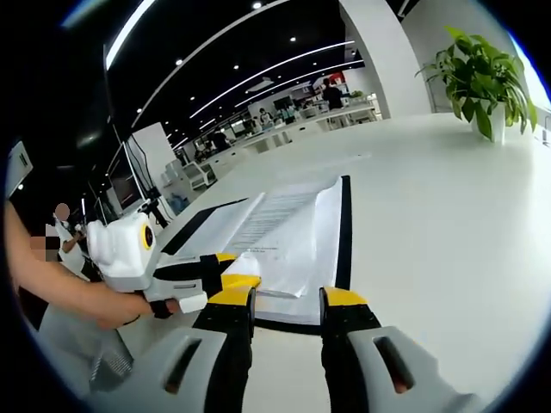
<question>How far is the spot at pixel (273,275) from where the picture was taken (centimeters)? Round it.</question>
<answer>I'd estimate 20 cm.</answer>
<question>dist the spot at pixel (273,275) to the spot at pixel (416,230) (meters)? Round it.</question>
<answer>0.18 m</answer>
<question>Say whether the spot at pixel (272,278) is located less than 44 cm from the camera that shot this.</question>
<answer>Yes</answer>
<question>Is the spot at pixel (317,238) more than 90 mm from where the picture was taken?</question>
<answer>Yes</answer>
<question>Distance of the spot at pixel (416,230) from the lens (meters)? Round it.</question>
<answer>Roughly 0.18 m.</answer>
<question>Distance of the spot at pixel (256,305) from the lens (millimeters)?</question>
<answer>Somewhere near 168 mm.</answer>
